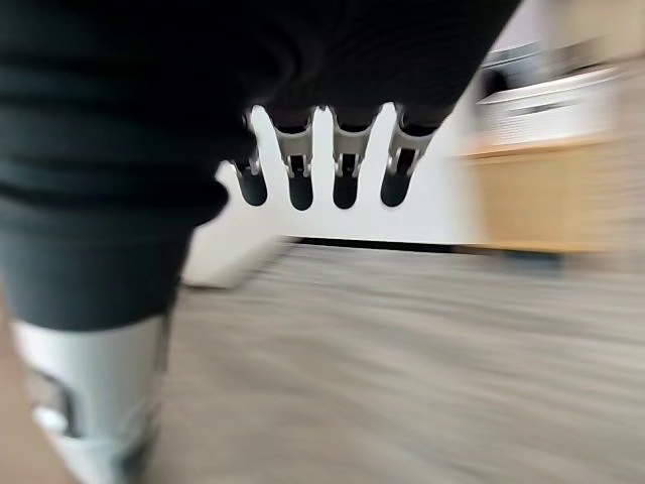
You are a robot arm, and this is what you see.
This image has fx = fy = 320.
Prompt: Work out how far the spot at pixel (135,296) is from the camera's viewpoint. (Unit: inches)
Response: 3.4 inches

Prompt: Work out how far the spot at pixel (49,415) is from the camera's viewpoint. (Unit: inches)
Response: 3.7 inches

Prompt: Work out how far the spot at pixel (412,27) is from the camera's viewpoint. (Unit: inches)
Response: 2.5 inches

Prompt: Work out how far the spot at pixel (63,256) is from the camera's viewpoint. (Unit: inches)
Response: 2.7 inches

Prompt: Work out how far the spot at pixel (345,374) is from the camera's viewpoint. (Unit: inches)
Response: 34.9 inches

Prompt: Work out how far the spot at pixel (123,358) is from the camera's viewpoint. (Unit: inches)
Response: 3.7 inches

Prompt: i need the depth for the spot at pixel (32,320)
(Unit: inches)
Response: 3.2 inches

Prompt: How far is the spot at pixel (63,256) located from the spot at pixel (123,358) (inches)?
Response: 1.5 inches

